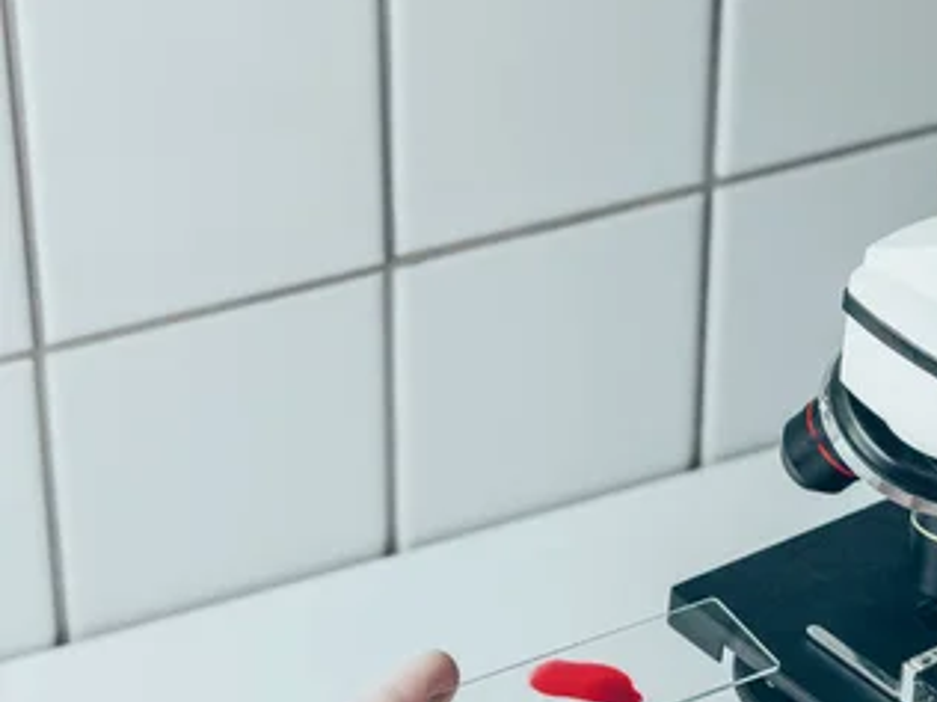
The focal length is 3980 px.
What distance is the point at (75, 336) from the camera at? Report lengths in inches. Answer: 39.4
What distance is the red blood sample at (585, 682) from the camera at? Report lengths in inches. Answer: 35.4
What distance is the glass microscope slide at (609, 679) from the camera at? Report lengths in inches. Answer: 35.4
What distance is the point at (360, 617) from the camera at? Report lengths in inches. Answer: 42.0
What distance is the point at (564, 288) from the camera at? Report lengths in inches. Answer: 42.3
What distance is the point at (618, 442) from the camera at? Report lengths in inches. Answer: 43.9
